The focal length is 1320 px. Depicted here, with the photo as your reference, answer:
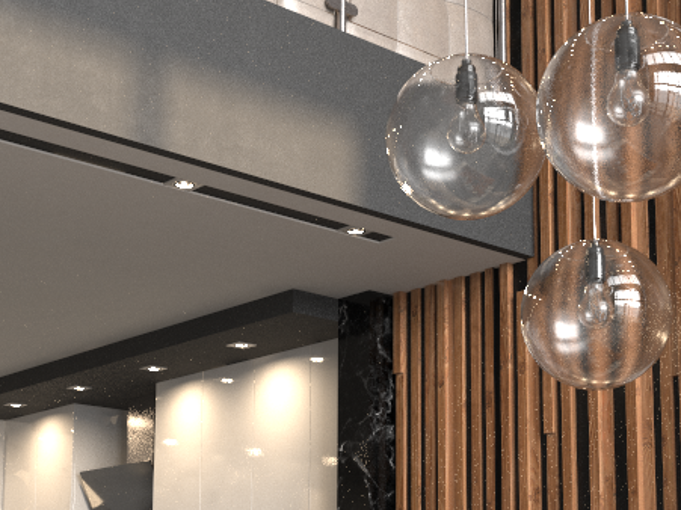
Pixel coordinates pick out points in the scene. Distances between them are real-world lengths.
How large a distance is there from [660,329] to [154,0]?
2.50 metres

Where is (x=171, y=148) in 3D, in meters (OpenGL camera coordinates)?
(-0.51, 0.31, -4.05)

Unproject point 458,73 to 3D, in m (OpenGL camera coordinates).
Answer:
(0.17, 0.25, -1.91)

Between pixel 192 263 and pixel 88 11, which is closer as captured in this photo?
pixel 88 11

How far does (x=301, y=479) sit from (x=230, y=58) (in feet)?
7.79

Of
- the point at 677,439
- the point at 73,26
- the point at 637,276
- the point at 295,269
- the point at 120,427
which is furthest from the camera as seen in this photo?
the point at 120,427

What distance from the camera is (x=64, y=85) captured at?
12.6ft

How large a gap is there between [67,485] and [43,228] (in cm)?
319

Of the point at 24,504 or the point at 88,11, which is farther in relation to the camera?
the point at 24,504

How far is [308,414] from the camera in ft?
19.8

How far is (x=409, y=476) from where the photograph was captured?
17.6ft

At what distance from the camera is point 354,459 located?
17.8 feet

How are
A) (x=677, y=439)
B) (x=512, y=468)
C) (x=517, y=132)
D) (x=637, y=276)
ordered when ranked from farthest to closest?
1. (x=512, y=468)
2. (x=677, y=439)
3. (x=637, y=276)
4. (x=517, y=132)

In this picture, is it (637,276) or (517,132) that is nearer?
(517,132)

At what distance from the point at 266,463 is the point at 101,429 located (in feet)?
6.21

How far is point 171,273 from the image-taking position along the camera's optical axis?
5352 millimetres

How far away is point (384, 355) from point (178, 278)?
2.98ft

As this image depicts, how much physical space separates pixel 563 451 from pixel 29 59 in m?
2.30

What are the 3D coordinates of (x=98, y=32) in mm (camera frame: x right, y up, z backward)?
(-700, 635, -3963)

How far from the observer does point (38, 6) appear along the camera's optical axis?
3.84m

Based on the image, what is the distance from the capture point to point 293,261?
5.17m

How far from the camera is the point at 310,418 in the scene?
6.03 metres

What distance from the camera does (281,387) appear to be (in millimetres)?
6229
